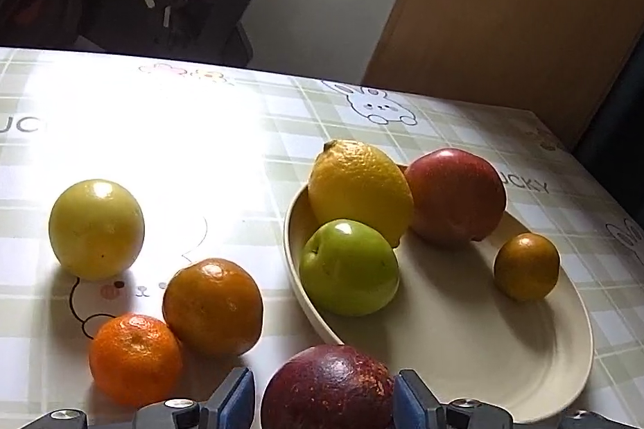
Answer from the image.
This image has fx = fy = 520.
Operator: Which of the small orange at (132, 351) or the red apple at (456, 188) leaves more empty space between itself and the bottom of the image?
A) the red apple B) the small orange
Robot: A
Operator: Turn the picture a quarter turn counterclockwise: would the small orange at (132, 351) be below or above the yellow fruit at (356, 182)?
A) above B) below
Robot: B
Operator: Which direction, right or left, should a viewer glance to move from the red apple at (456, 188) over to the yellow fruit at (356, 182) in this picture?
A) right B) left
Robot: B
Operator: If the arm carries something sideways from the red apple at (456, 188) to the small orange at (132, 351), which direction does it move across the picture, left or right?
A) right B) left
Robot: B
Operator: Is the sign of range_to(the small orange at (132, 351)) minus range_to(the yellow fruit at (356, 182)) negative or positive?
A) negative B) positive
Robot: A
Operator: Turn the image upside down: which of the yellow fruit at (356, 182) or the small orange at (132, 351) would now appear lower?
A) the yellow fruit B) the small orange
Robot: A
